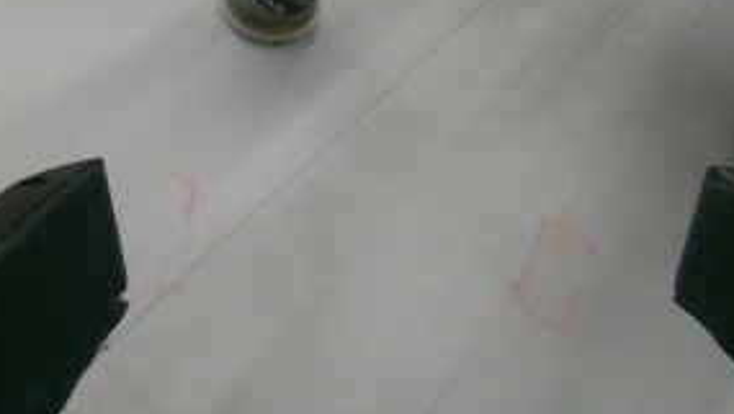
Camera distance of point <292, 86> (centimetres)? About 23.4 cm from the camera.
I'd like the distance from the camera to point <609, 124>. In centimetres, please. About 26.7 cm.
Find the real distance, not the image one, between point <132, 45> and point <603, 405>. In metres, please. approx 0.227 m
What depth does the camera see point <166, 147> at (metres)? Maybe 0.207 m.
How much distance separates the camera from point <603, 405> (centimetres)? It's about 19.9 cm away.
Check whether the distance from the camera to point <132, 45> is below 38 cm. yep
